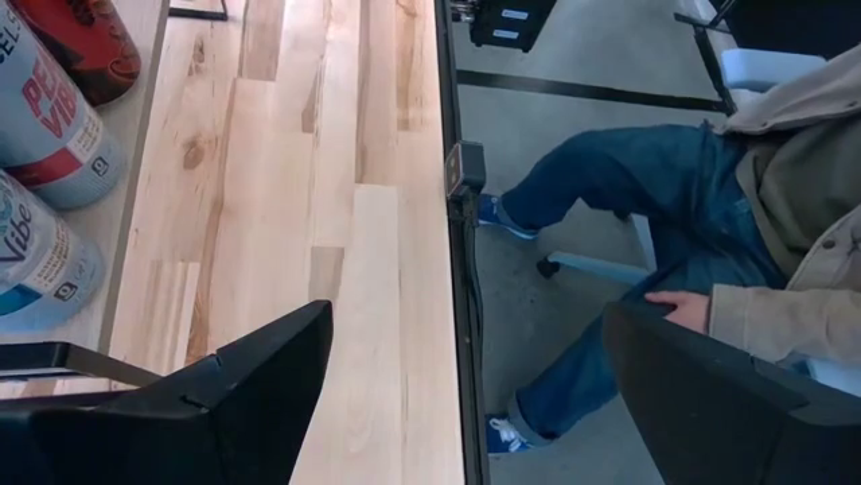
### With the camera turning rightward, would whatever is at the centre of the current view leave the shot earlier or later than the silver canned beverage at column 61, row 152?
Later.

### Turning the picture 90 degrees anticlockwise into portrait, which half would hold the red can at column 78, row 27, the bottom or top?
Bottom.

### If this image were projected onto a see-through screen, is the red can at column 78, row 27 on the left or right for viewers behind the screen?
Right.

